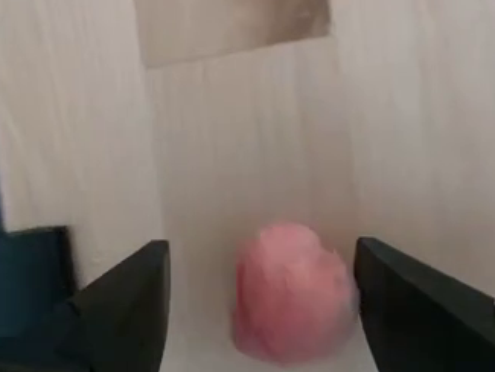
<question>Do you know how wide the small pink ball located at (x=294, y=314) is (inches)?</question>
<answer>1.0 in</answer>
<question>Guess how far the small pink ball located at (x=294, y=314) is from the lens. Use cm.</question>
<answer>9.5 cm</answer>
